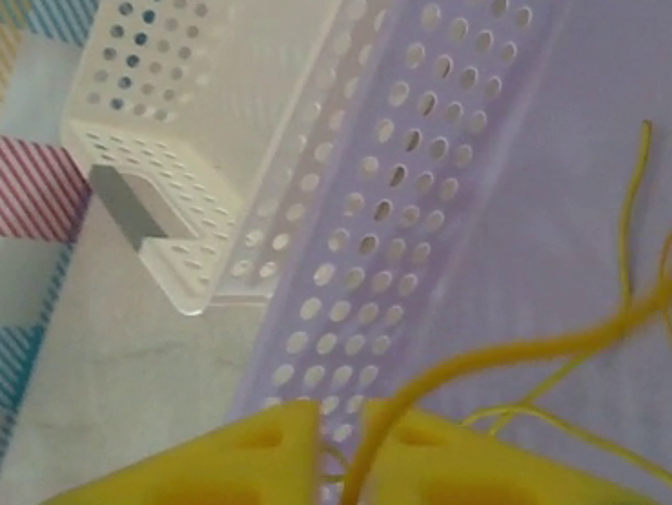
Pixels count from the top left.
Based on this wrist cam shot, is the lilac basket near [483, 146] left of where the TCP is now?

No

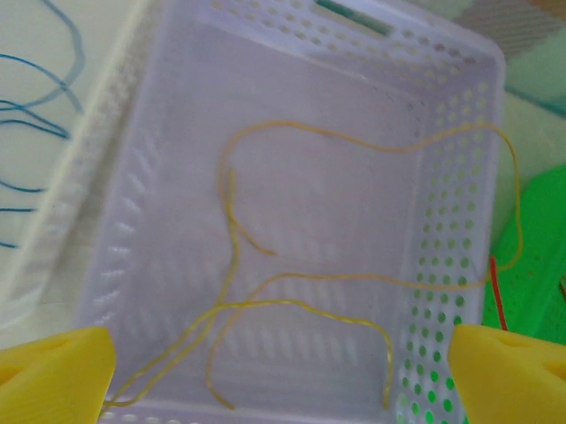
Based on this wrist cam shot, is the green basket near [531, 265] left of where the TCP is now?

No

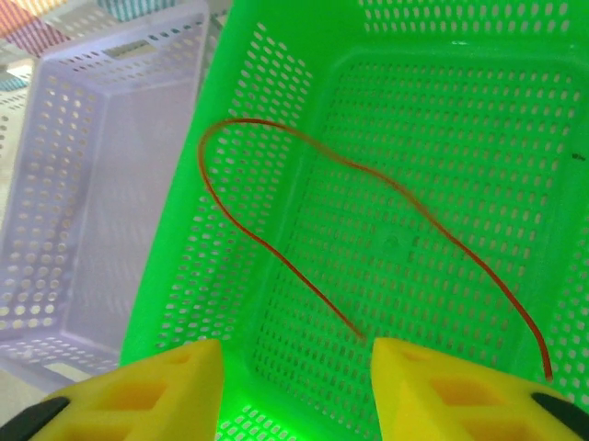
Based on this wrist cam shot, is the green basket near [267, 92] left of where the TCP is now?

Yes

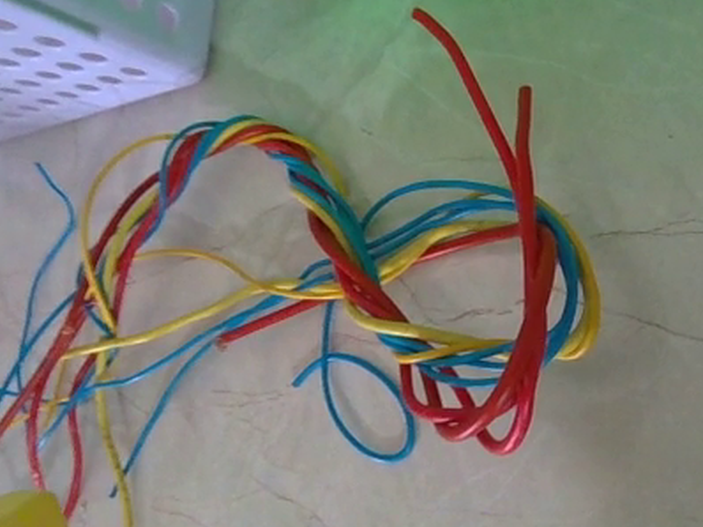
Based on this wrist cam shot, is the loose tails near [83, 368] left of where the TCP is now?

Yes

